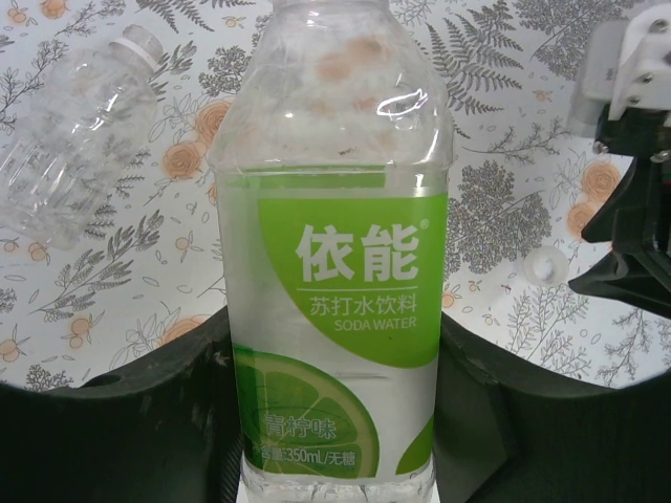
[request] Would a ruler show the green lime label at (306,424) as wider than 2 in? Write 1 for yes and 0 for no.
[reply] 0
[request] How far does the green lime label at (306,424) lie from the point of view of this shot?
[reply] Looks like 9.8 cm.
